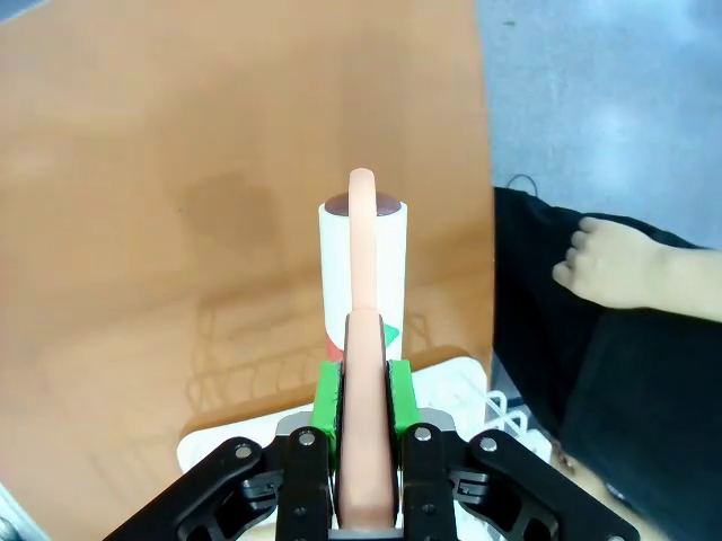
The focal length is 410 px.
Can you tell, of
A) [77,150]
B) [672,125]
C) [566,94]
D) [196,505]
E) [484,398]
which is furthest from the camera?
[672,125]

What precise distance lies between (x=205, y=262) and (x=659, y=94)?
6.559 ft

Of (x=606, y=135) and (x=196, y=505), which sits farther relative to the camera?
(x=606, y=135)

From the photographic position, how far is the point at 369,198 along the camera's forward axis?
0.526 ft

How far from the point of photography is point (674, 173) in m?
1.558

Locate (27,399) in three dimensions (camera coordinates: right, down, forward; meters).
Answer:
(-0.315, 0.116, 0.282)

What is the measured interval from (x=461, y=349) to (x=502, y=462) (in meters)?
0.315

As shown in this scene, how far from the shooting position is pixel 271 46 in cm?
25.6

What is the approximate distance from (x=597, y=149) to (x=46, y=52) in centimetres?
166.8

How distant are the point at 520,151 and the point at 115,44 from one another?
4.266 feet

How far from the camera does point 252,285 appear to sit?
315 millimetres

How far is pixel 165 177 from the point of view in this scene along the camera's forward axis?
0.874 feet

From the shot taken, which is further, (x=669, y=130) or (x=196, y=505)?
(x=669, y=130)

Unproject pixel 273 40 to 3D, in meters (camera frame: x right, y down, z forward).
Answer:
(-0.062, -0.169, 0.254)

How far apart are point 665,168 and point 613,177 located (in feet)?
1.435

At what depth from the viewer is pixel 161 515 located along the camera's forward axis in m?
0.077

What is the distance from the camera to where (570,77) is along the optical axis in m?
1.216

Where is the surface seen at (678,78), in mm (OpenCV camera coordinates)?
(1541, -962, 1372)

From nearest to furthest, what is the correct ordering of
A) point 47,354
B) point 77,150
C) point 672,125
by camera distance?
point 77,150, point 47,354, point 672,125

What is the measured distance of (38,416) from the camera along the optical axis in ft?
0.955

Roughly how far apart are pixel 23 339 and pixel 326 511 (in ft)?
1.108

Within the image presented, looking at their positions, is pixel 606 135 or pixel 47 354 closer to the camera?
pixel 47 354

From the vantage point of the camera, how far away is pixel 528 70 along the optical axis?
46.35 inches
